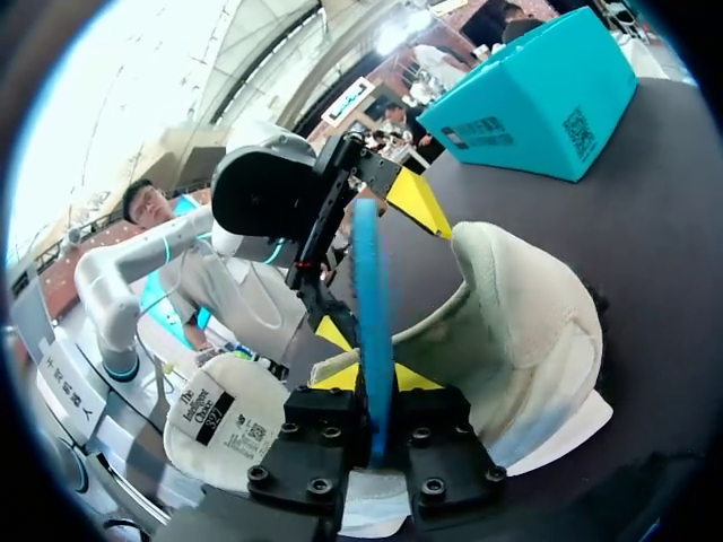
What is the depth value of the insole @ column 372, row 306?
6.9 cm.
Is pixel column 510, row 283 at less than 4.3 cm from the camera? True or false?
False.
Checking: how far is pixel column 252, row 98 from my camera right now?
408.8 cm.
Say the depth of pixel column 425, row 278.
31.7 cm.
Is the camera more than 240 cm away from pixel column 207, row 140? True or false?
True.
